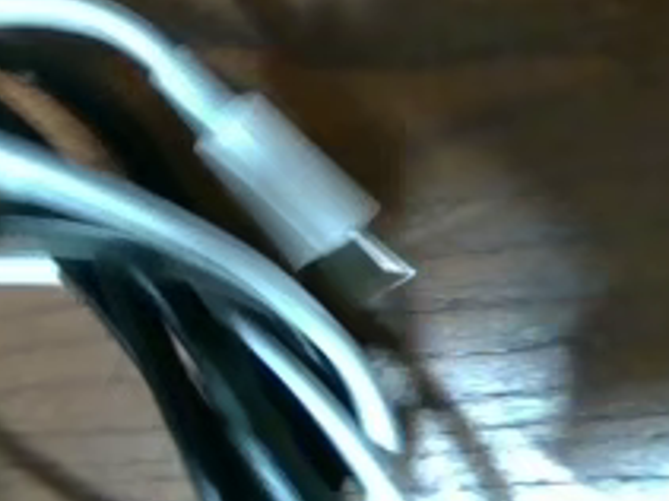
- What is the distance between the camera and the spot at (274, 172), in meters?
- 0.112 m
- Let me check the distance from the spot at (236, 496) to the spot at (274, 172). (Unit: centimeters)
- 3.8 cm
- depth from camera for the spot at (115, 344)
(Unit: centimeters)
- 13.1 cm
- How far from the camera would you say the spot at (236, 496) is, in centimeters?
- 12.0 cm
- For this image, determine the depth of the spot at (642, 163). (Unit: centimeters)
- 10.3 cm
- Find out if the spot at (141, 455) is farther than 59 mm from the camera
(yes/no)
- yes
